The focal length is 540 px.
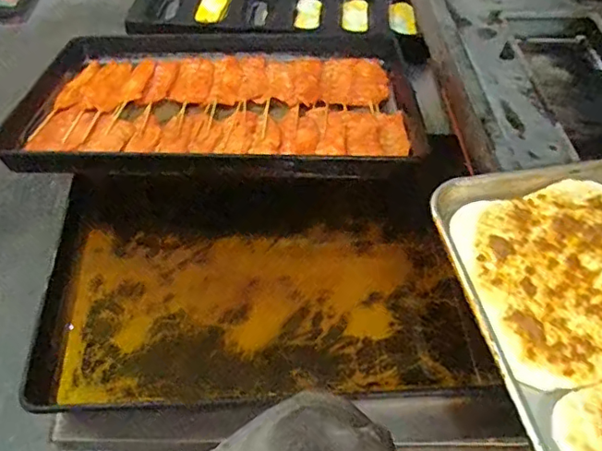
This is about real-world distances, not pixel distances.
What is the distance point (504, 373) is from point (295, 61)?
75.9cm

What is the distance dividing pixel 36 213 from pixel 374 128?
1393 mm

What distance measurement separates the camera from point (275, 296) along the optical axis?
2.288 ft

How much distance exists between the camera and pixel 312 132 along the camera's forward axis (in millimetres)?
824

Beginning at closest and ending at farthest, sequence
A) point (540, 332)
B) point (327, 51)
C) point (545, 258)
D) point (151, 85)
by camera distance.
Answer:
point (540, 332)
point (545, 258)
point (151, 85)
point (327, 51)

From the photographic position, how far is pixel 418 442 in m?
0.605

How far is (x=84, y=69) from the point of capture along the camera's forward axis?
973 millimetres

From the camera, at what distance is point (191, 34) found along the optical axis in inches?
40.94

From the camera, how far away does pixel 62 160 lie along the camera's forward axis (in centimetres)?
72.1

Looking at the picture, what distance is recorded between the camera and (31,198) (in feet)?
5.860

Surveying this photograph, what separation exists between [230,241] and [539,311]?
0.420 metres

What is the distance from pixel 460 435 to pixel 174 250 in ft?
1.384

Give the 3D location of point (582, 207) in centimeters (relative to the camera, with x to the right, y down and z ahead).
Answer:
(25.8, -1.6, 52.3)

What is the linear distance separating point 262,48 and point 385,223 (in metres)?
0.483

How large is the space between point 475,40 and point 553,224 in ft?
1.033

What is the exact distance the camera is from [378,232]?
768mm

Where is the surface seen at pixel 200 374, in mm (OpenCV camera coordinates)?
(-118, 176, 632)

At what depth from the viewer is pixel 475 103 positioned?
25.10 inches

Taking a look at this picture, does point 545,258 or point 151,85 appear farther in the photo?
point 151,85

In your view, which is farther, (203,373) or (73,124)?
(73,124)

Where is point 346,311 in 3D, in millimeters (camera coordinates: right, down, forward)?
(57, 108, 690)

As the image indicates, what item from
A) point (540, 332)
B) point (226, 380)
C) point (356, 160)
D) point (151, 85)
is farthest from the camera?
point (151, 85)
